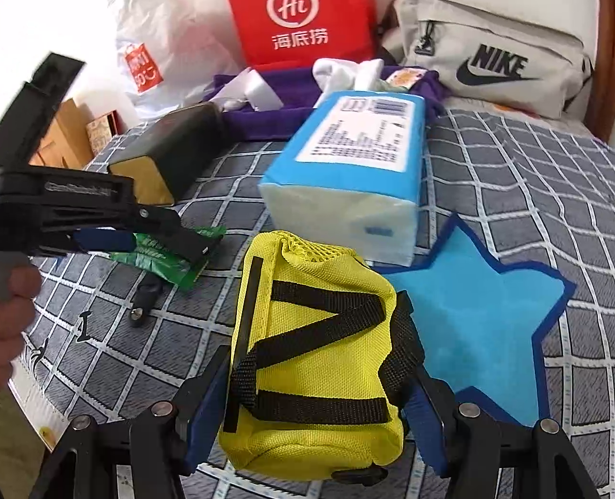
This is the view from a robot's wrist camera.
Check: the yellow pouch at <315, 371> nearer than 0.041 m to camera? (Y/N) N
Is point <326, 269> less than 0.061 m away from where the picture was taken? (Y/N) N
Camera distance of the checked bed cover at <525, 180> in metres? I'd estimate 0.201 m.
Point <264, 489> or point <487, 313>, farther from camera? Point <487, 313>, by depth.
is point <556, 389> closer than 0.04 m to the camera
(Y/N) N
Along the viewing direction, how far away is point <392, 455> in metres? Approximately 0.083 m.
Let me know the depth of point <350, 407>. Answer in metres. Approximately 0.090 m.
